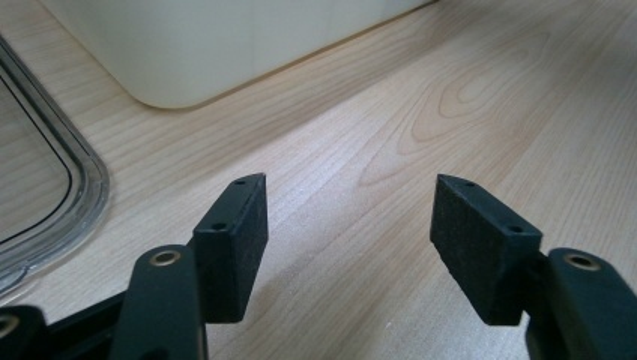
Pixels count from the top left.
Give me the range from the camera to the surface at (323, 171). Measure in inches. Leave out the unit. 6.0
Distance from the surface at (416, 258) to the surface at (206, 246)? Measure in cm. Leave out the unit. 9.0
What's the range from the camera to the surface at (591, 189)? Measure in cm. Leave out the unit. 16.5
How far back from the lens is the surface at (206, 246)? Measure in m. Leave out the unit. 0.067
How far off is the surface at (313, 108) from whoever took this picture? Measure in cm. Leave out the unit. 17.7
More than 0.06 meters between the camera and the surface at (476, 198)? yes
